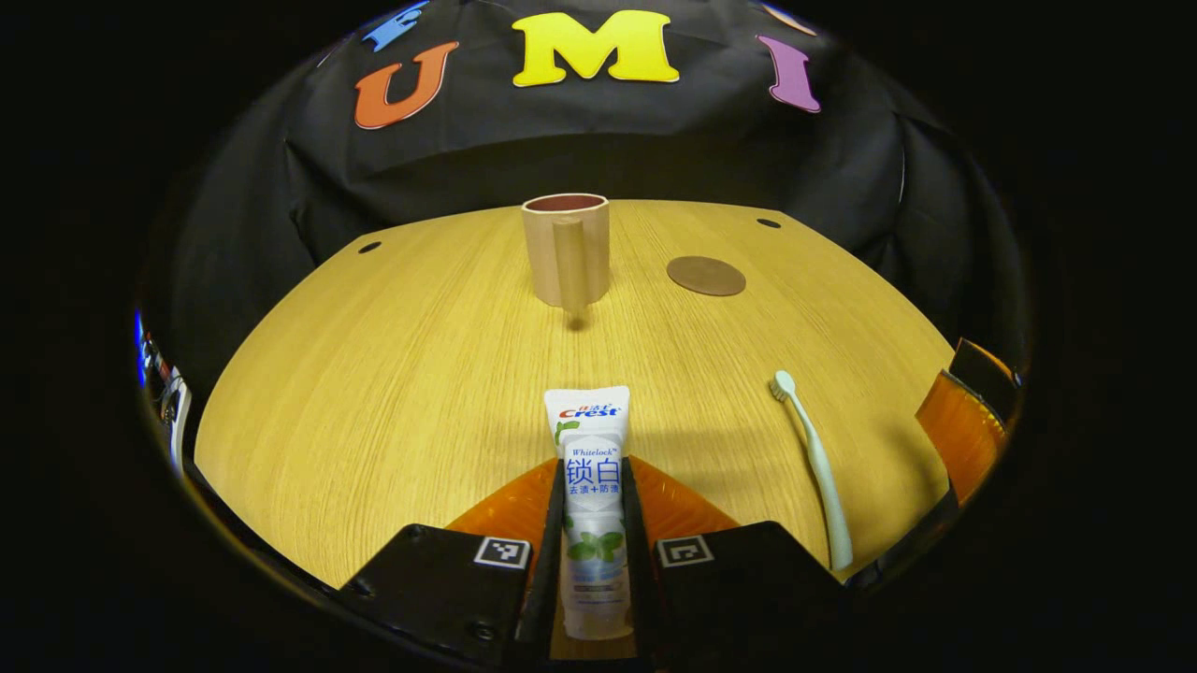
would the tan handled cup be more than 0.12 m across
Answer in JSON. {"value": false}
